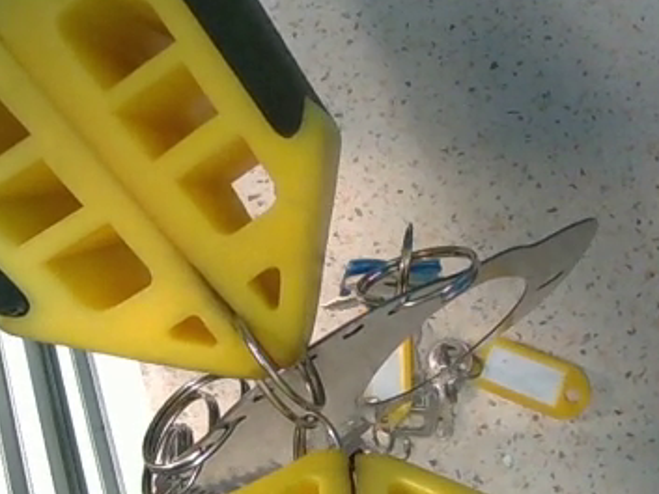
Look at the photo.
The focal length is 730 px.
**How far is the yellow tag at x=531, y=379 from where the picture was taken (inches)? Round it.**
11 in.

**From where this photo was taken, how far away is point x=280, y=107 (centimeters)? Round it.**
9 cm.

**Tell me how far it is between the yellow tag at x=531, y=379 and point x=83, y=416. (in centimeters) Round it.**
18 cm.

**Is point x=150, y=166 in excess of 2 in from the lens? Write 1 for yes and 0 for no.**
1

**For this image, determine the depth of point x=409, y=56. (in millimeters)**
335 mm.

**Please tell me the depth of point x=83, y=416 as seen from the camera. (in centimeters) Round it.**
31 cm.

